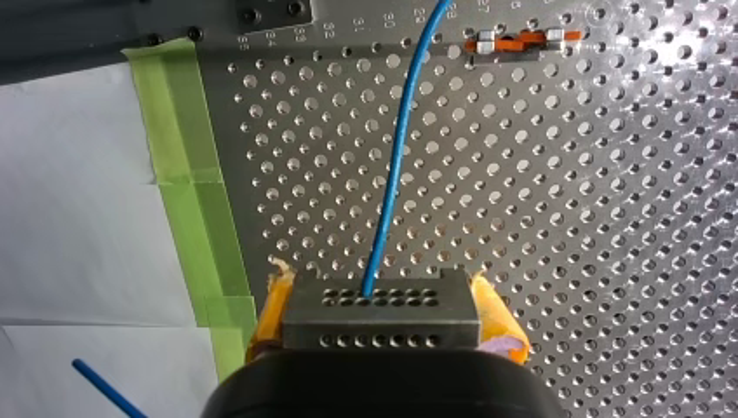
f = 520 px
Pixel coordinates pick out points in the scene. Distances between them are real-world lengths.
- How far is the spot at (42, 94) from the spot at (637, 244)? Tell me briefly.
- Roughly 17.3 inches.
- From this vantage point, how far off is the spot at (434, 175)? Tell me briefly.
- 14.6 inches or so.
- distance camera the spot at (442, 239)
Tell me briefly.
- Around 15.0 inches.
- From this vantage point, how far off is the spot at (550, 114)? Tell me briefly.
- Close to 13.6 inches.
- From this vantage point, how far off is the spot at (42, 94)? Tell me briefly.
- Depth: 15.1 inches.
- What depth would a depth sensor at the camera report for the spot at (261, 277)? Tell me briefly.
- Looks like 16.0 inches.
